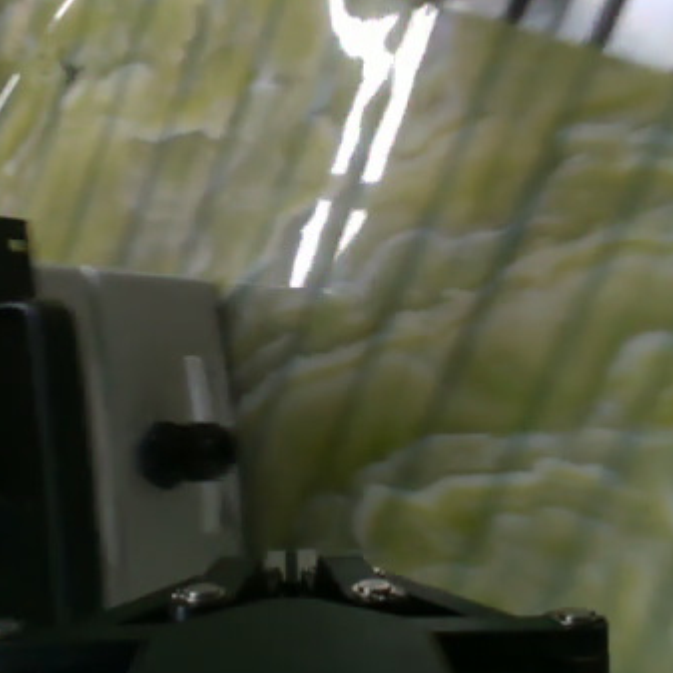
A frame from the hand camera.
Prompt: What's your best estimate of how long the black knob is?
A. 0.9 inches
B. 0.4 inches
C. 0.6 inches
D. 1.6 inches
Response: D

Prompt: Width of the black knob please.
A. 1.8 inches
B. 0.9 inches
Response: B

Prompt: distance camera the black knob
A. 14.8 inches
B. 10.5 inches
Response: A

